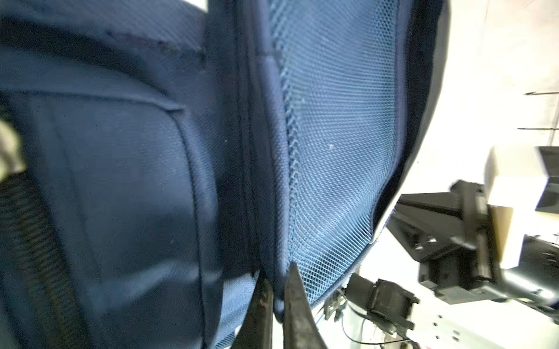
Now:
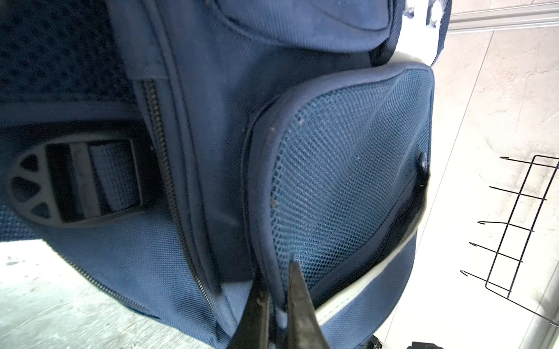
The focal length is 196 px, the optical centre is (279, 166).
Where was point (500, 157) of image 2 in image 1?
[526, 94]
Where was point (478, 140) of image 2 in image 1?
[497, 82]
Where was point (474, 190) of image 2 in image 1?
[501, 136]
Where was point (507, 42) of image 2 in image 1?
out of view
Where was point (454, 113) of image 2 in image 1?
[465, 59]
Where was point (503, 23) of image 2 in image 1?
out of view
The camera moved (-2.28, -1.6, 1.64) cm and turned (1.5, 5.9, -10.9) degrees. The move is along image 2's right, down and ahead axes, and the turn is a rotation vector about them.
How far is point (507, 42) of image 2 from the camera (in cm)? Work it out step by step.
Match in image 1: out of view, so can't triangulate
Depth by eye ≈ 52.1 cm
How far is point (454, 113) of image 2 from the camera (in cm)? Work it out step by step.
Match in image 1: (465, 59)
Lens distortion: small, but non-square pixels can throw off triangulation
Depth by eye ≈ 58.5 cm
